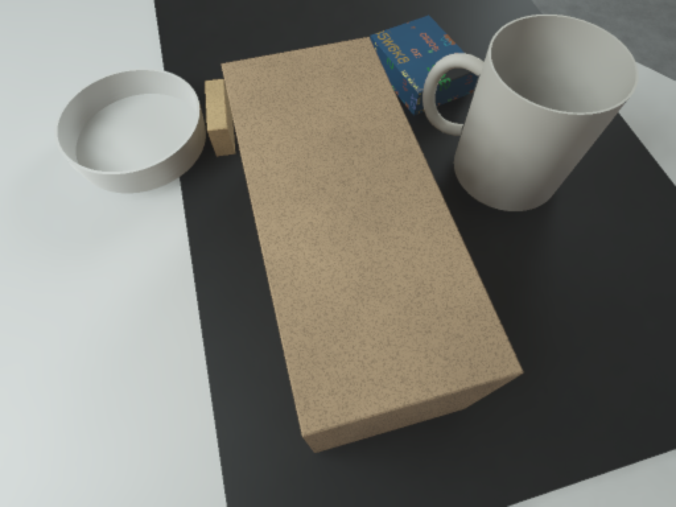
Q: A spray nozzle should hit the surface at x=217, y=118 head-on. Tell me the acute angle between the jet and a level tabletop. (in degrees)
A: 90°.
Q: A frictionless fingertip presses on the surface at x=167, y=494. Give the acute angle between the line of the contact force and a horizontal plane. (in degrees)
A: 90°.
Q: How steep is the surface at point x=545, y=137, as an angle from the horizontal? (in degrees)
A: 89°.
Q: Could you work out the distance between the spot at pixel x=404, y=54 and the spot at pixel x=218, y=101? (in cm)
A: 17.9cm.
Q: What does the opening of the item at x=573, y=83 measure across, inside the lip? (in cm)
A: 9.3cm.
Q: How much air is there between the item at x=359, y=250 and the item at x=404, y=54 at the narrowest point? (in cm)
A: 6.0cm.
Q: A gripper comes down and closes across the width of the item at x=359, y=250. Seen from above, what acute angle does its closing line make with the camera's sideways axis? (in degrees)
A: 15°.
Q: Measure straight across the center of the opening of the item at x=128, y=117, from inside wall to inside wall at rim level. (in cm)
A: 11.7cm.
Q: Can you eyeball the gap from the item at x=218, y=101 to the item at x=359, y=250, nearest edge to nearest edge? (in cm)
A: 2.1cm.
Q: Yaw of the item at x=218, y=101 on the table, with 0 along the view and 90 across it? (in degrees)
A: 10°.
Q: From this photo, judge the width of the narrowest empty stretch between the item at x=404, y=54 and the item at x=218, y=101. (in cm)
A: 14.9cm.
